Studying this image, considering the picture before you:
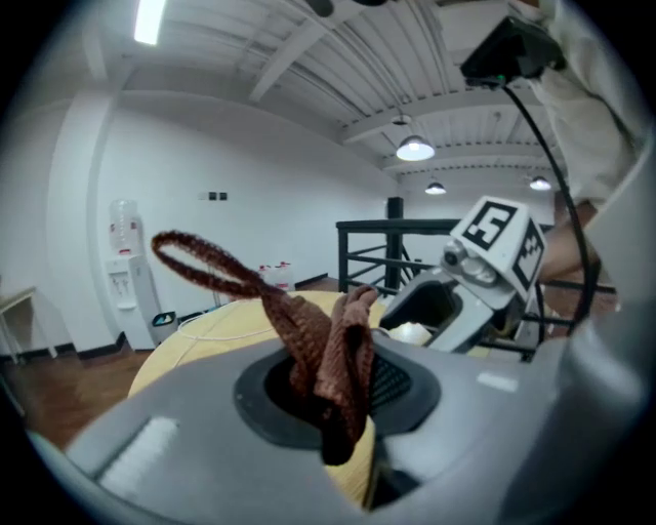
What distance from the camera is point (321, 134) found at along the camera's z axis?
7.450ft

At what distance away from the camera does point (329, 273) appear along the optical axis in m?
2.870

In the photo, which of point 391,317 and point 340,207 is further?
point 340,207

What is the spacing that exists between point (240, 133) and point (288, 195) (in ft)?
3.355

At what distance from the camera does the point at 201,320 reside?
0.334 metres

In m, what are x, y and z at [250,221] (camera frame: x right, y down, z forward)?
(-0.954, -0.422, 1.740)

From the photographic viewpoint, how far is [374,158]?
12.024 ft

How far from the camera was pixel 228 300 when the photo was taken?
158.6 cm

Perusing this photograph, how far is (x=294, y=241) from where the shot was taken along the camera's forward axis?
7.280 ft

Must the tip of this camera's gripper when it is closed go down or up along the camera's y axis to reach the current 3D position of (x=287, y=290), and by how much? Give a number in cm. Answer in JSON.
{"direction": "down", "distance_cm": 40.8}

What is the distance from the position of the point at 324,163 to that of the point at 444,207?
4512mm

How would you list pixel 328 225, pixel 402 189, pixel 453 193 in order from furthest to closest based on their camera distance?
pixel 402 189 > pixel 453 193 > pixel 328 225

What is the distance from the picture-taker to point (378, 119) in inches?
81.37

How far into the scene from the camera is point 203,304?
1410 millimetres

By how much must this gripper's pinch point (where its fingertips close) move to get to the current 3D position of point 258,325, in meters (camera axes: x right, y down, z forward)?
(-0.182, 0.117, 0.235)

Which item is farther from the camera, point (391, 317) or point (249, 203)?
point (249, 203)

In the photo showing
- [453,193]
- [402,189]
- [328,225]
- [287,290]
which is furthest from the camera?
[402,189]

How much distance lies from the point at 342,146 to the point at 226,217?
2.581m

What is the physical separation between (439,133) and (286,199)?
3.465 metres

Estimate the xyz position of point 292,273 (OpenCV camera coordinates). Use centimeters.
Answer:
(-50.8, 23.1, 210.8)

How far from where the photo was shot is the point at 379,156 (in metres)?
3.838

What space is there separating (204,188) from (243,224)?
595mm

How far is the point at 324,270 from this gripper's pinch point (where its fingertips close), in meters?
2.658

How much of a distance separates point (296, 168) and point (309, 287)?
1828mm

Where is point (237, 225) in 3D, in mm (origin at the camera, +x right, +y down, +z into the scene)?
(-1067, -367, 1628)

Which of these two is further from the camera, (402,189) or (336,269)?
(402,189)

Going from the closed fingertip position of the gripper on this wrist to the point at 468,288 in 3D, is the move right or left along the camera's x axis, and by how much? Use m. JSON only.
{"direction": "right", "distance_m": 0.145}
